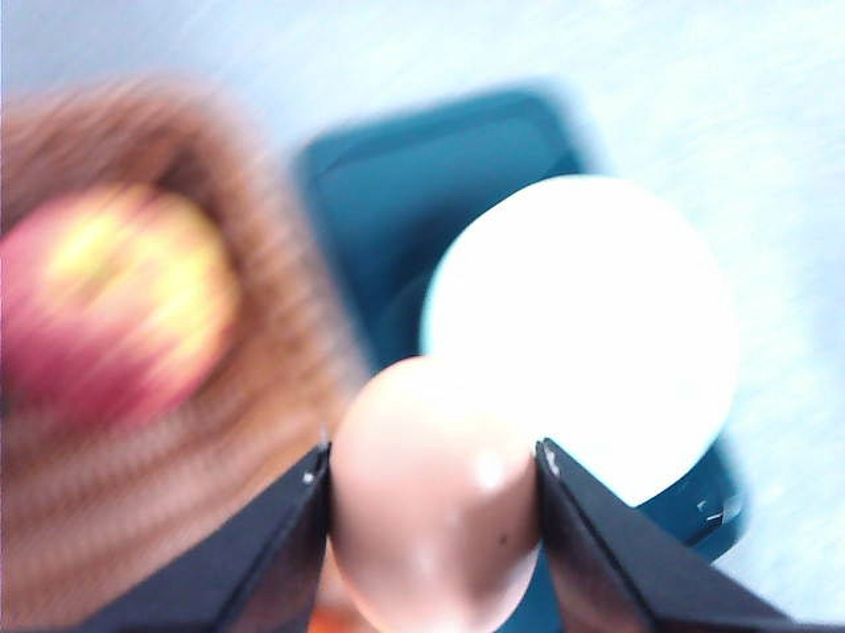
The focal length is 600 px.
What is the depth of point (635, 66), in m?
0.388
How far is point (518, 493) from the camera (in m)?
0.112
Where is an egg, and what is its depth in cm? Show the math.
Pixel: (436, 530)
Edge pixels: (332, 495), (536, 495)
Apparent size = 536 - 332 = 204 px
Real size: about 3.9 cm
Depth = focal length * real size / apparent size = 600 * 3.9 / 204 = 11.5 cm
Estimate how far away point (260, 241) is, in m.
0.219
